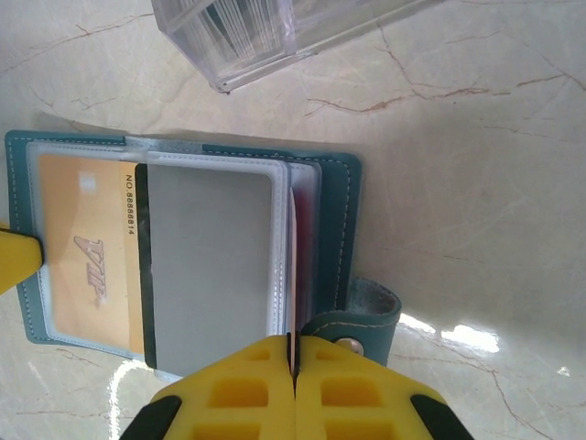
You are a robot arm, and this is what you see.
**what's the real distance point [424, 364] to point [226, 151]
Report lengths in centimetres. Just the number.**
10.1

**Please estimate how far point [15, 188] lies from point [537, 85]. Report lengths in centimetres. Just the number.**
20.2

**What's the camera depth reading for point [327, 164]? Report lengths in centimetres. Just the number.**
11.6

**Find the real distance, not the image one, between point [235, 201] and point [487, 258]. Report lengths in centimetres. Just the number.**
8.1

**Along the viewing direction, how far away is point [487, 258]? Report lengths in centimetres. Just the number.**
10.5

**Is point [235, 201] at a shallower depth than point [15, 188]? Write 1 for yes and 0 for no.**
1

